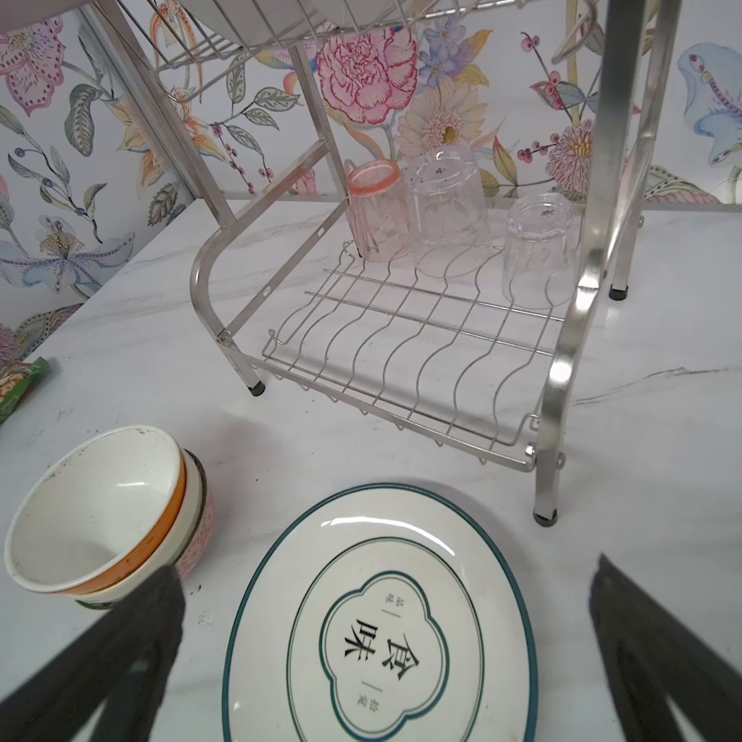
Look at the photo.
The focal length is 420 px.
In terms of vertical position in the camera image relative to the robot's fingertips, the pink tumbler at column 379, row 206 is further up.
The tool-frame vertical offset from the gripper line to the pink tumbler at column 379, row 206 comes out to 0.8 in up.
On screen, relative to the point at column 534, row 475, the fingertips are lower.
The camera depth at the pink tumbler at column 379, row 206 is 16.5 in.
